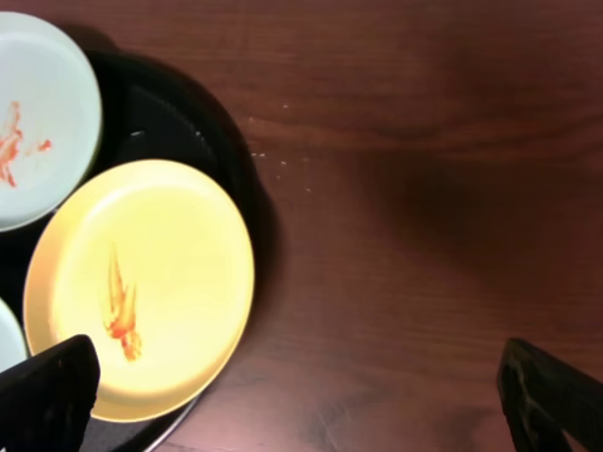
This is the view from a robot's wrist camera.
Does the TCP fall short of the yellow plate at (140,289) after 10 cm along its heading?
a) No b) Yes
b)
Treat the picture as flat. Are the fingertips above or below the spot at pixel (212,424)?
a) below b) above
b)
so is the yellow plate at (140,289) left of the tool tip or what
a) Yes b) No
a)
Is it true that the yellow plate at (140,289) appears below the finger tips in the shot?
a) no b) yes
a)
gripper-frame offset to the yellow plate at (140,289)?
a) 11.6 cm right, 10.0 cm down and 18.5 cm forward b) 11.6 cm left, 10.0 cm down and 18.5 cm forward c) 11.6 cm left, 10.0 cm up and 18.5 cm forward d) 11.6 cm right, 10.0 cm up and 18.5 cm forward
b)
